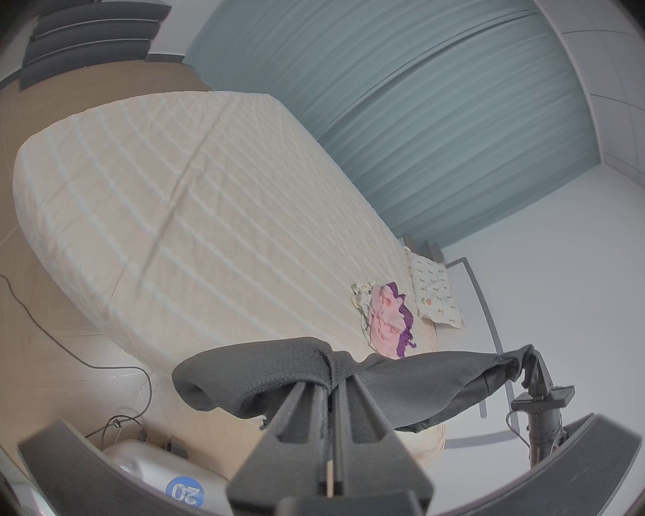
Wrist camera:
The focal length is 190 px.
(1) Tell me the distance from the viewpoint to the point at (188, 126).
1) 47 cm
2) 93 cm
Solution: 1
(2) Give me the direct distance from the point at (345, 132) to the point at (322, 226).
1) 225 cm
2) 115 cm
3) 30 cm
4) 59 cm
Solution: 2
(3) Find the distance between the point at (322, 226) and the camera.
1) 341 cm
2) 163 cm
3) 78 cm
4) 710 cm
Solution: 3
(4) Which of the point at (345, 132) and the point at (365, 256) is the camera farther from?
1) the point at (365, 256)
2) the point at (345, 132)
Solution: 2
